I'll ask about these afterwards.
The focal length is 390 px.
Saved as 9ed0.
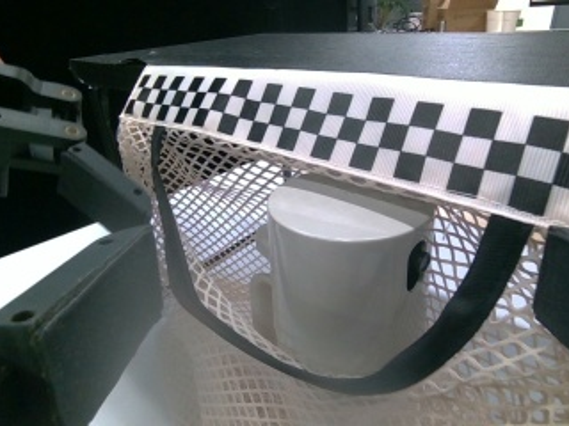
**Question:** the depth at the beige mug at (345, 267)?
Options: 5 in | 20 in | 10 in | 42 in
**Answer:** 5 in

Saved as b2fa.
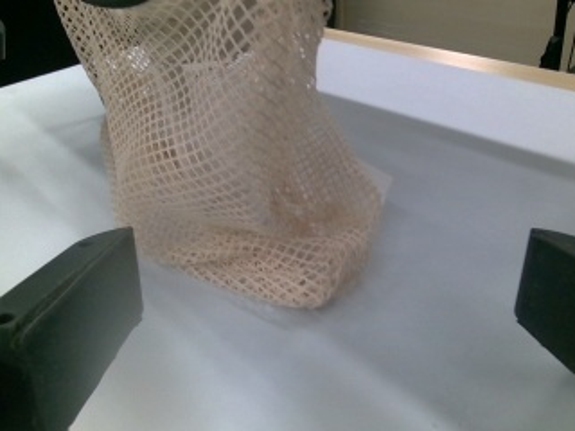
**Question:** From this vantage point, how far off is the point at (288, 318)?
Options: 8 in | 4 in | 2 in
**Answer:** 8 in

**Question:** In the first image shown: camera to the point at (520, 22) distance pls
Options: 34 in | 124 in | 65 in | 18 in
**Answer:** 65 in

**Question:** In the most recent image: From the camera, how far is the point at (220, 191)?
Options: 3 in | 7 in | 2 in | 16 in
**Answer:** 7 in

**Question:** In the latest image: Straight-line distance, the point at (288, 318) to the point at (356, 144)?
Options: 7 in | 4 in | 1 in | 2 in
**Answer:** 7 in

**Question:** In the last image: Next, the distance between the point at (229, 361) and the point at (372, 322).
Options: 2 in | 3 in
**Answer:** 3 in

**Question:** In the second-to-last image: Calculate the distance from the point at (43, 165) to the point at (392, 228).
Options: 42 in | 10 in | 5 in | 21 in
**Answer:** 5 in

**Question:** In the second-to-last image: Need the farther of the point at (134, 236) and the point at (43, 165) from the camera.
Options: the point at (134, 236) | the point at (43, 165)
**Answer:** the point at (43, 165)

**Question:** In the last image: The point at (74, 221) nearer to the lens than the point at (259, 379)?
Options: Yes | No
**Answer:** No

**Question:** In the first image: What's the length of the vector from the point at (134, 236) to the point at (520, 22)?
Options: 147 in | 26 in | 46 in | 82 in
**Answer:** 82 in

